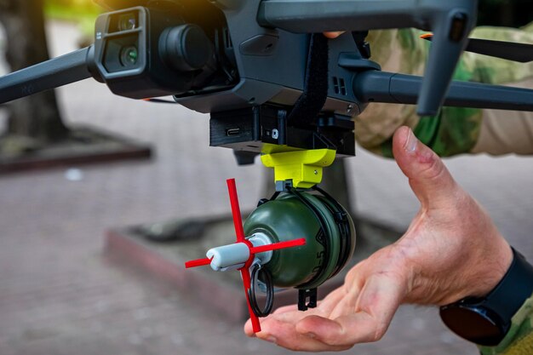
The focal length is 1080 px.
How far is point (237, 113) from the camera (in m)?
0.71
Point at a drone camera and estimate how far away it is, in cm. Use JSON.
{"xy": [151, 53], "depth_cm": 64.0}
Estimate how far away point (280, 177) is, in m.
0.77
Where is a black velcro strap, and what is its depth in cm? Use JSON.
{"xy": [312, 83], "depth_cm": 70.6}
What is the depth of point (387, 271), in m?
0.88
